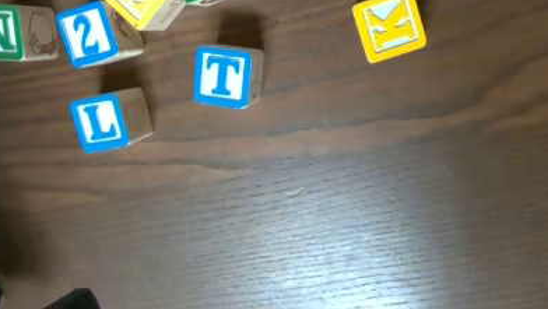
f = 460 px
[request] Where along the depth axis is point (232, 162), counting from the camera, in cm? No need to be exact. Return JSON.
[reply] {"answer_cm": 29}
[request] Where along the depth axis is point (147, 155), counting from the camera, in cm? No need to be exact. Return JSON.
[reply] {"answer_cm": 30}
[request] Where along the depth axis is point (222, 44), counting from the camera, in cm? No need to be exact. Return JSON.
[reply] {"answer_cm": 27}
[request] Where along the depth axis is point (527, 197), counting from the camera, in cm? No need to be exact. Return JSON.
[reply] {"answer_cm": 26}
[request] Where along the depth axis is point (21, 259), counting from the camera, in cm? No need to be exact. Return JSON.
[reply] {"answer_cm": 34}
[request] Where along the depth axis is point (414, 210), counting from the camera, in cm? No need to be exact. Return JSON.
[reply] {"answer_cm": 27}
